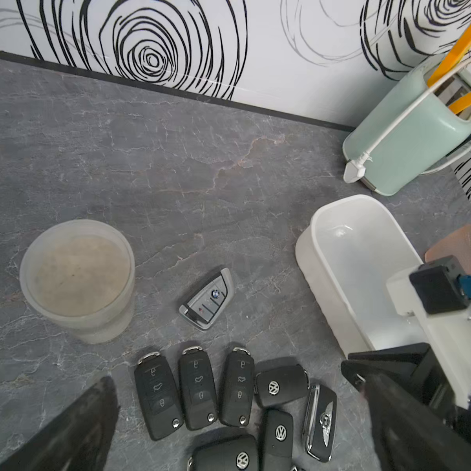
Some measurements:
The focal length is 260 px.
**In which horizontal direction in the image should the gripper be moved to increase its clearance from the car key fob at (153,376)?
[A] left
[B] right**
B

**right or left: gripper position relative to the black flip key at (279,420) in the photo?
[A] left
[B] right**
A

